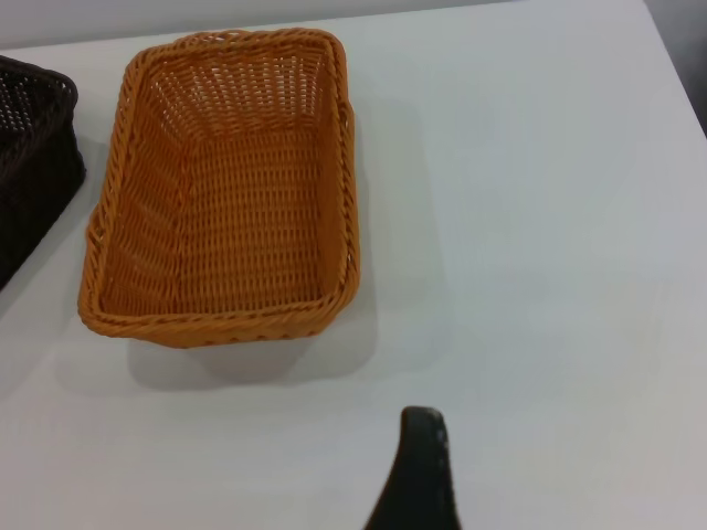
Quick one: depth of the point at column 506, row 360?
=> It's 49.8 centimetres away.
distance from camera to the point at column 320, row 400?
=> Around 49.5 centimetres.
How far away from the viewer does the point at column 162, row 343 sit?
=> I'd say 48.6 centimetres.
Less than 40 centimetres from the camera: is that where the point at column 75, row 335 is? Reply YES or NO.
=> NO
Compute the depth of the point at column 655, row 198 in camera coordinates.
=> Roughly 56.6 centimetres.
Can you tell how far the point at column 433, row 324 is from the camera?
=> The depth is 52.0 centimetres.
